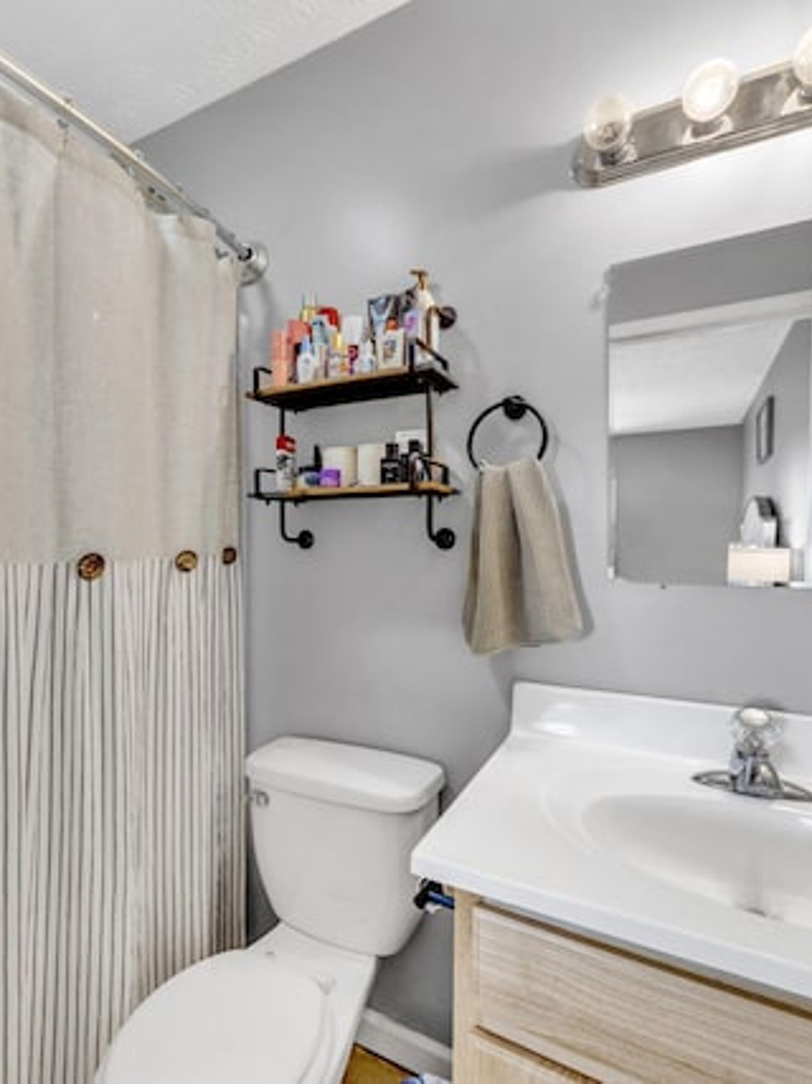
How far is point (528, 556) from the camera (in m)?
1.053
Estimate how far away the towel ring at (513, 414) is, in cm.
110.5
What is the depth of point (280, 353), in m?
1.234
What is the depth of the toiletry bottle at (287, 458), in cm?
126.8
